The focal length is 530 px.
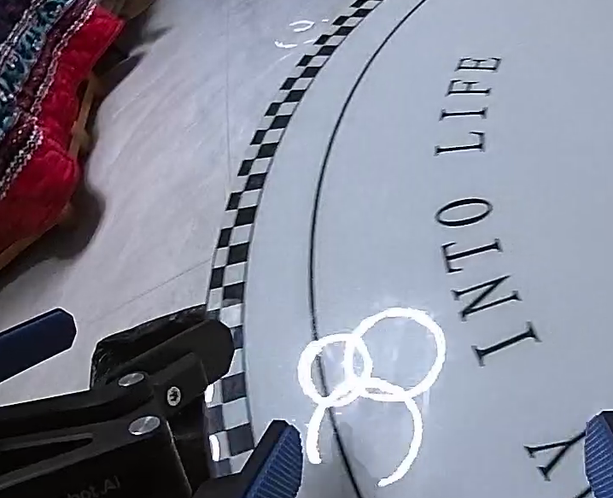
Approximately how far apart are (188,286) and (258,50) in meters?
0.699

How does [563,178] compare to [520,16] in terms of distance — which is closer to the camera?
[563,178]

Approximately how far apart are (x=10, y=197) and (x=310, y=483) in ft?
3.459

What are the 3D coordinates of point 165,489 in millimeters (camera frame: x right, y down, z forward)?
(-33, 50, 103)

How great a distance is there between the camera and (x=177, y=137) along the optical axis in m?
1.201

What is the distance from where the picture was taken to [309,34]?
1.237 m

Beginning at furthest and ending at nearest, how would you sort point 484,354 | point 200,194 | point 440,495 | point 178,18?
point 178,18 → point 200,194 → point 484,354 → point 440,495

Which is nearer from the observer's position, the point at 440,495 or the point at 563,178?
the point at 440,495

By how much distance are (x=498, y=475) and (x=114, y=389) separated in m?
0.119

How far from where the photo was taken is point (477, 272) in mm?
196

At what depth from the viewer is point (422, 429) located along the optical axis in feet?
0.560

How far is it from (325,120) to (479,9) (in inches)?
5.02

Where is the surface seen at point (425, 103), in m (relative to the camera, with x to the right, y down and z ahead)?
(0.060, -0.078, 0.267)

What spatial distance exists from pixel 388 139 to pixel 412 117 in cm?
1.9

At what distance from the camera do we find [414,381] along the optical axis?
18.2cm

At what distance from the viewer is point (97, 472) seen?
9.6 centimetres

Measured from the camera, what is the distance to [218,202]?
985 millimetres

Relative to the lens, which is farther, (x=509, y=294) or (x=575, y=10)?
(x=575, y=10)

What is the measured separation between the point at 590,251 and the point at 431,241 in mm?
65

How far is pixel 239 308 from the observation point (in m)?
0.238

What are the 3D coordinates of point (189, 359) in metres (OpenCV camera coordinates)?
(-0.033, 0.029, 0.140)

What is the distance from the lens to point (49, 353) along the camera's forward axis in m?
0.205

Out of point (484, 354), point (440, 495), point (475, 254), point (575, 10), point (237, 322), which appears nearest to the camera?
point (440, 495)
